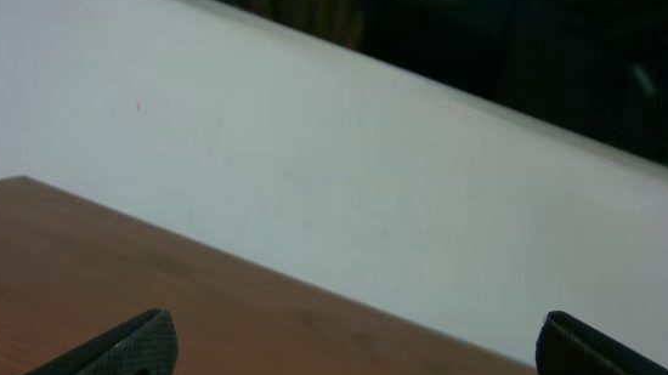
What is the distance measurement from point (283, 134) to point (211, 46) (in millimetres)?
181

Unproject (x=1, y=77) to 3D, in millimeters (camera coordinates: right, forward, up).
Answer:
(-558, 689, 186)

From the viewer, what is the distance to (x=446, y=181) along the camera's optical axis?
64.1cm

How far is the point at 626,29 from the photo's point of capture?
2.088 feet

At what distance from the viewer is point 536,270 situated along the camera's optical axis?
644 millimetres

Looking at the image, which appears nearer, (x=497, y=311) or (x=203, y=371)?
(x=203, y=371)

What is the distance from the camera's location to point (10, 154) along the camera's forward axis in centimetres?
70.2

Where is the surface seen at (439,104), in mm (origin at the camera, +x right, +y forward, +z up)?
(168, 623, 132)

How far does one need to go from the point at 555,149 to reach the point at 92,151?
0.77 meters

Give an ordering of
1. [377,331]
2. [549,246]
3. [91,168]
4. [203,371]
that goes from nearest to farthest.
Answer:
[203,371], [377,331], [549,246], [91,168]

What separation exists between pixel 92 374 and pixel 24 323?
0.42m

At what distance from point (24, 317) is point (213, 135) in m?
0.36

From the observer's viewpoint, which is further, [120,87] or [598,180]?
[120,87]

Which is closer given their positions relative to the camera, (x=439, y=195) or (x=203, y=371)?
(x=203, y=371)

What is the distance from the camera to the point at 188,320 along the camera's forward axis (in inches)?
18.56

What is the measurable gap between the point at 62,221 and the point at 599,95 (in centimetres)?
87.6

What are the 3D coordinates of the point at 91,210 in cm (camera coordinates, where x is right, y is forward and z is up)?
(-38.7, 64.7, -3.7)

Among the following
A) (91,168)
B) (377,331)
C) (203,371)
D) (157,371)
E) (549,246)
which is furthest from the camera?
(91,168)

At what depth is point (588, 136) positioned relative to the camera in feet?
2.16

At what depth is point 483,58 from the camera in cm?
66.5

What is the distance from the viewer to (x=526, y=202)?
62.9cm

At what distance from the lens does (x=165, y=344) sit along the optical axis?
94 millimetres

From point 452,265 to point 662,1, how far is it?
561 millimetres
